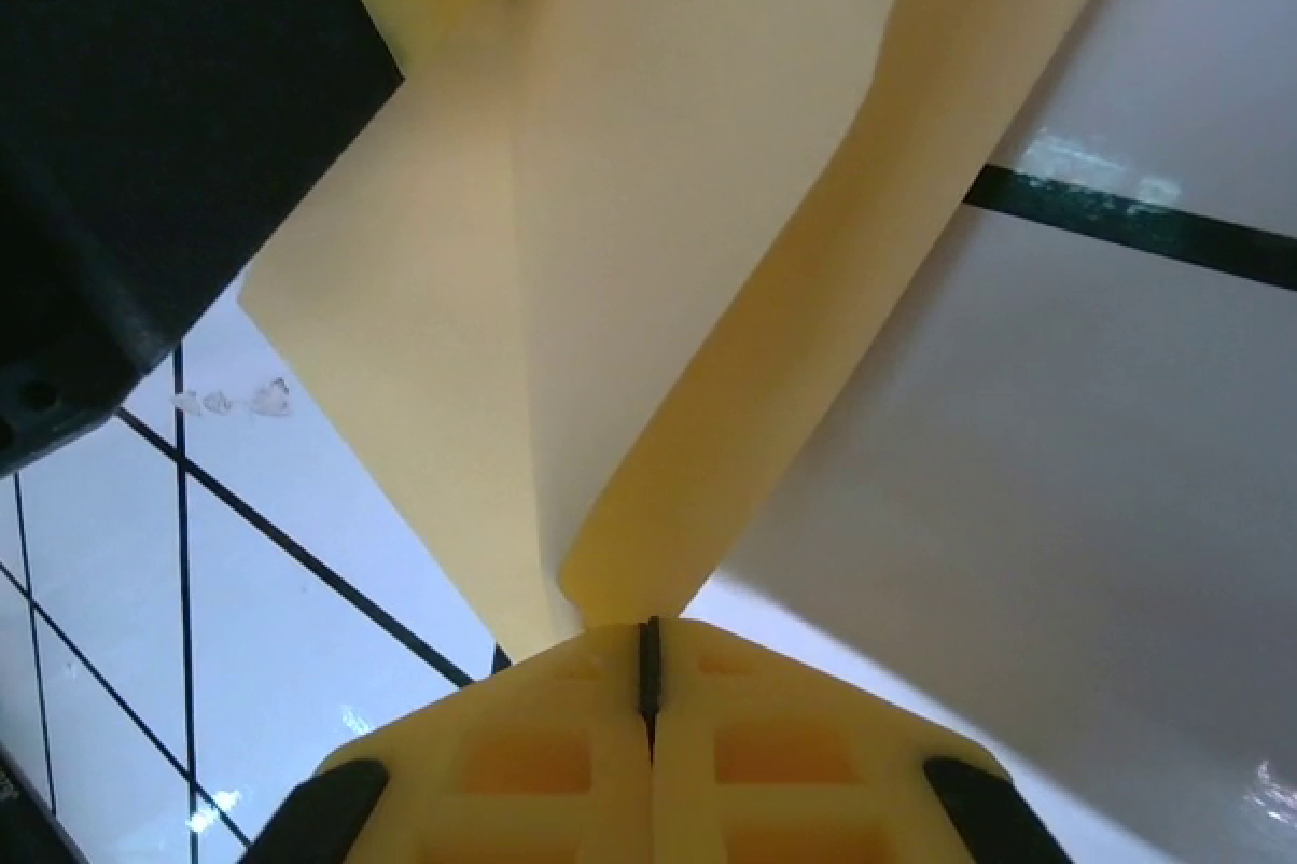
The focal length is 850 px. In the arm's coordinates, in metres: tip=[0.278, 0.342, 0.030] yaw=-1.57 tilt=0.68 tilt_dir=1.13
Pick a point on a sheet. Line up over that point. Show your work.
Sheet: pixel (677, 218)
Spot straight below the gripper: (738, 602)
Error right in the image ~ -0.004 m
Error up in the image ~ 0.048 m
Image right, in the arm's axes = (cos(yaw), sin(yaw)) = (cos(-1.57), sin(-1.57)) = (0.001, -1.000)
Image up, in the arm's axes = (-sin(yaw), cos(yaw)) = (1.000, 0.001)
Move = error right * image right + error up * image up = -0.004 * (0.001, -1.000) + 0.048 * (1.000, 0.001) = (0.048, 0.004) m
New position = tip + move = (0.278, 0.342) + (0.048, 0.004) = (0.326, 0.346) m
Distance to move = sqrt(0.048**2 + 0.004**2) = 0.048 m
Lined up before the move (within 0.02 m)? 0.048 >= 0.02, so no
